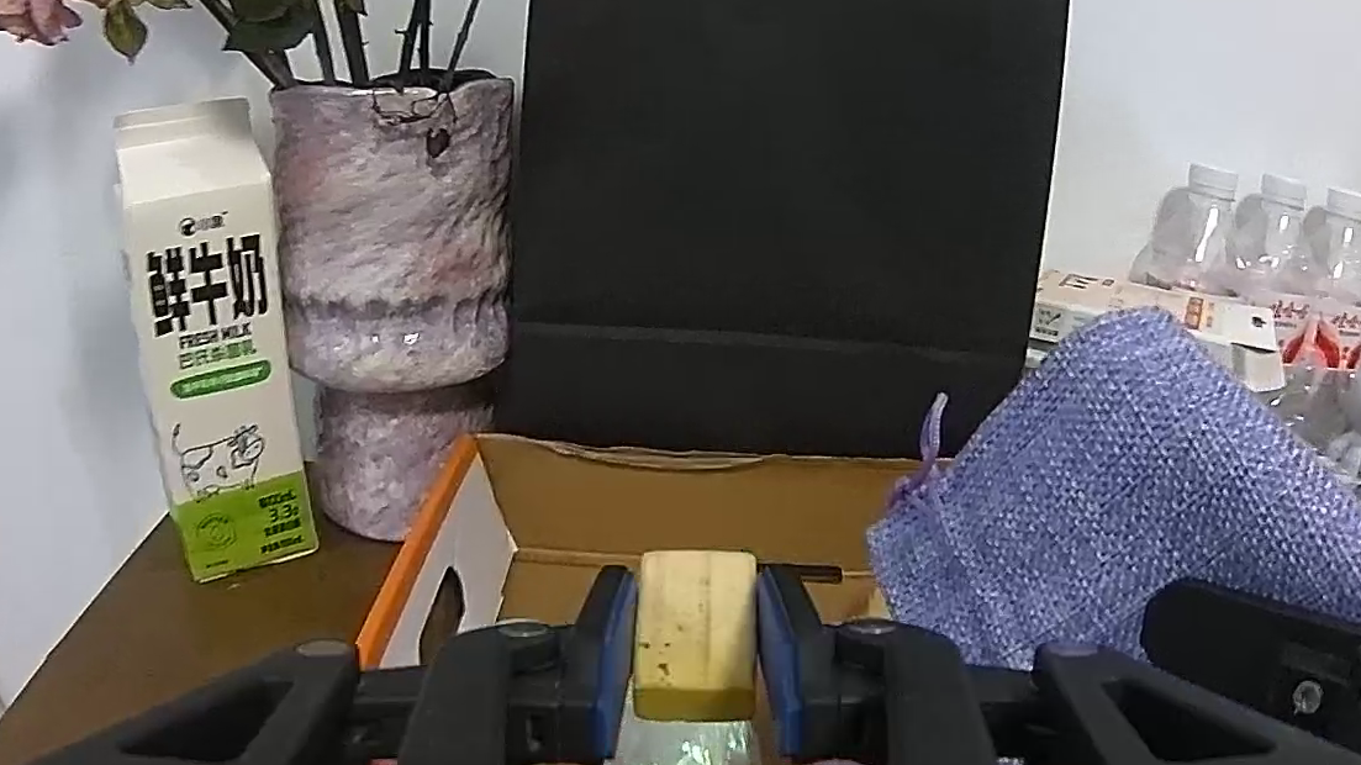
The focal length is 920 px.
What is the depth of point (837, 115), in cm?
41.0
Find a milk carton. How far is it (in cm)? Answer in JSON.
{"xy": [215, 341], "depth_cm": 39.1}
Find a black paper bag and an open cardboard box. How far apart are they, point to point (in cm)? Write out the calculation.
Black paper bag: at (789, 167), depth: about 41.9 cm
Open cardboard box: at (703, 495), depth: about 45.7 cm
Gap across the image: about 16.1 cm
Depth gap = 45.7 - 41.9 = 3.8 cm
Distance = sqrt(gap across the image^2 + depth gap^2) = sqrt(16.1^2 + 3.8^2) = 16.5 cm
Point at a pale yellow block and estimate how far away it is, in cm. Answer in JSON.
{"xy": [694, 624], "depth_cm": 12.8}
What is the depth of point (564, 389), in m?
0.451
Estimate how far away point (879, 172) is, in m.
0.417
